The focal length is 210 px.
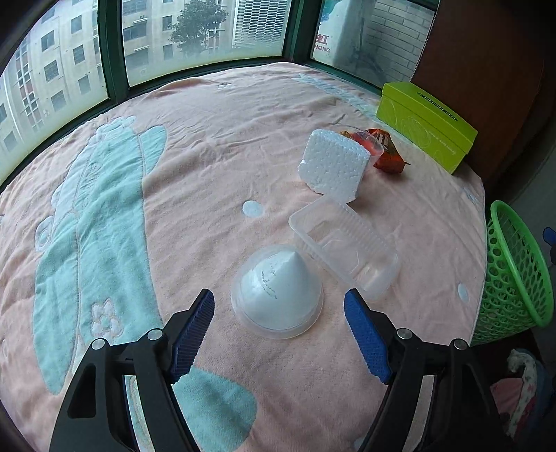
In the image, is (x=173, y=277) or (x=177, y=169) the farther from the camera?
(x=177, y=169)

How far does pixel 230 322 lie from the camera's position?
0.140 metres

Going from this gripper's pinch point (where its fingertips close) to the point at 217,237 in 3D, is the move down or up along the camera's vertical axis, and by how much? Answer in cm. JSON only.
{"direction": "up", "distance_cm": 3.4}

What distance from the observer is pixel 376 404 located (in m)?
0.111

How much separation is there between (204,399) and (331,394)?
87 mm

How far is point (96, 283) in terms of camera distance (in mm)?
134

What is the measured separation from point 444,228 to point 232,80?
1.699 feet

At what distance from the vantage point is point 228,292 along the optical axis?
0.151m

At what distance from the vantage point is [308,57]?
23.87 inches

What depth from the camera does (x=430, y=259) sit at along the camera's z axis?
18.7 cm

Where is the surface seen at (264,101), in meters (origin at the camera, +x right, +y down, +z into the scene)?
(-0.024, -0.250, 0.338)

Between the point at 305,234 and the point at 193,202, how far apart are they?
4.30 inches

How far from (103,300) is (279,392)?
0.156 metres

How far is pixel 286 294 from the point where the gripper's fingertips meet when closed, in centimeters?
1.0

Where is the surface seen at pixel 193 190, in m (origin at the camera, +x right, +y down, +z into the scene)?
(-0.085, -0.046, 0.200)

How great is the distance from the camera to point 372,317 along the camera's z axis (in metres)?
0.081

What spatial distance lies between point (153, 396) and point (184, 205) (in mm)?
177

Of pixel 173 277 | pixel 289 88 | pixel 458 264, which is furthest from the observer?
pixel 289 88

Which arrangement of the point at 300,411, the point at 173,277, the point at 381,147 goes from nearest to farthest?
the point at 300,411 → the point at 173,277 → the point at 381,147

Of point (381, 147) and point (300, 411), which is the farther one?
point (381, 147)

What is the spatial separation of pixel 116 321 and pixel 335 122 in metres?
0.399

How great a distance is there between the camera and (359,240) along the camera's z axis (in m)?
0.190

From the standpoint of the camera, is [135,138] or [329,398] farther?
[135,138]

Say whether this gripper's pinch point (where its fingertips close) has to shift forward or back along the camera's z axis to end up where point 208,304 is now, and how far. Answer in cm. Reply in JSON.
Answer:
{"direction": "back", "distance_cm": 3.2}

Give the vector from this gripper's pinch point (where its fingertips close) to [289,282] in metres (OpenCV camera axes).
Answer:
(0.008, -0.004, 0.009)

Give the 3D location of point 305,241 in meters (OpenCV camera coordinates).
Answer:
(0.023, 0.004, 0.174)

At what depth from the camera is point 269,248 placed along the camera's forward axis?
17.1cm
